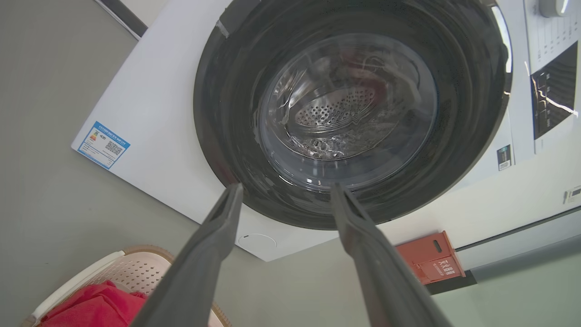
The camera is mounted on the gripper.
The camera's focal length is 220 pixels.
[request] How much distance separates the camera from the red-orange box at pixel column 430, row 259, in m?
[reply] Roughly 1.176 metres.
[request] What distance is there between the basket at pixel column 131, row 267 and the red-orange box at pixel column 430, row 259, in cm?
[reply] Roughly 138.3 centimetres.
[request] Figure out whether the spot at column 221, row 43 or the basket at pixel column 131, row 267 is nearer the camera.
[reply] The spot at column 221, row 43.
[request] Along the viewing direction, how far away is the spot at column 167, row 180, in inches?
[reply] Roughly 18.0 inches.
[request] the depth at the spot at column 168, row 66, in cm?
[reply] Roughly 30.3 centimetres.
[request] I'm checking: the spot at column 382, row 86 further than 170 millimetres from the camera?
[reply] Yes.
